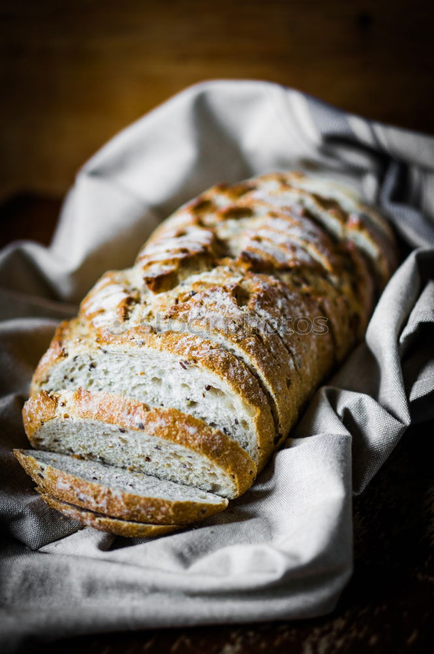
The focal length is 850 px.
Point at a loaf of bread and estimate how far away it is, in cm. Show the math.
Pixel: (202, 352)
Opposite edges: (53, 504), (353, 195)
Span in pixels = sqrt((353 - 53)^2 + (504 - 195)^2) = 431 px
Real span ≈ 21.0 cm
Distance = focal length * real span / span in pixels = 850 * 21.0 / 431 = 41.4 cm
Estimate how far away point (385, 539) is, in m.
0.385
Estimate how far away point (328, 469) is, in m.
0.377
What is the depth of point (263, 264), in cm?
44.3
